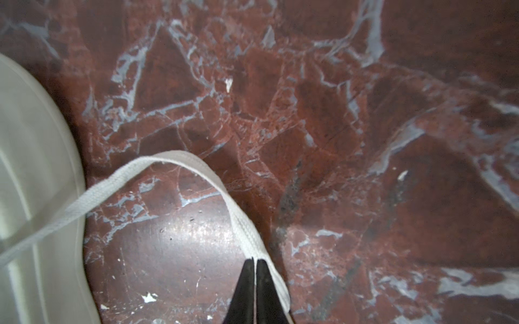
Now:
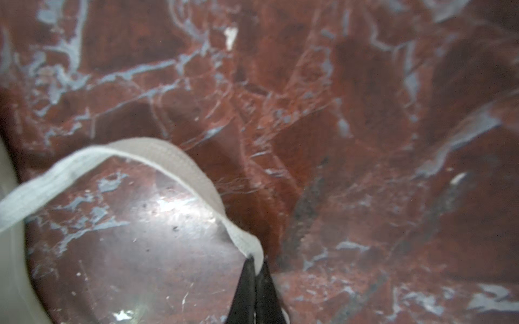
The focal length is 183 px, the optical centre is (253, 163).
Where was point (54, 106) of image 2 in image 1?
[114, 133]
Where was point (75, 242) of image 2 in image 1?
[118, 233]
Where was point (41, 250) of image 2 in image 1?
[94, 239]
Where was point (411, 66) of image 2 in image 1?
[351, 96]
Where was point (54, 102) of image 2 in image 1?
[115, 130]
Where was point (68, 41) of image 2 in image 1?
[128, 92]
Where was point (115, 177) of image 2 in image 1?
[151, 181]
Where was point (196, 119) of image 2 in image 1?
[207, 138]
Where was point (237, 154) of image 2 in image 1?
[235, 161]
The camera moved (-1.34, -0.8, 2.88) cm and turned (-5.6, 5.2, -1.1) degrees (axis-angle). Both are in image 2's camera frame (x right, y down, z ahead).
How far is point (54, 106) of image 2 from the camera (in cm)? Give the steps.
Match in image 1: (114, 133)
Lens distortion: small
Corrected for the turn = (114, 133) rotated by (5.6, -5.2, 1.1) degrees = (83, 108)
Disparity in x = 83 - 54 = 29 px
Pixels from centre = 83 - 253 = -170 px
Depth = (focal length × move right - pixels from centre × move ahead) / disparity = (183 × (-1.34) - (-170) × 2.88) / 29 = (-245.22 - (-489.6)) / 29 = 244.38 / 29 = 8.4 cm
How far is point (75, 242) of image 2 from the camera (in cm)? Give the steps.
Match in image 1: (118, 233)
Lens distortion: small
Corrected for the turn = (118, 233) rotated by (5.6, -5.2, 1.1) degrees = (94, 215)
Disparity in y = 215 - 242 = -27 px
Pixels from centre = 215 - 163 = 52 px
Depth = (focal length × move down - pixels from centre × move ahead) / disparity = (183 × (-0.8) - 52 × 2.88) / (-27) = (-146.4 - 149.76) / (-27) = -296.16 / (-27) = 11.0 cm
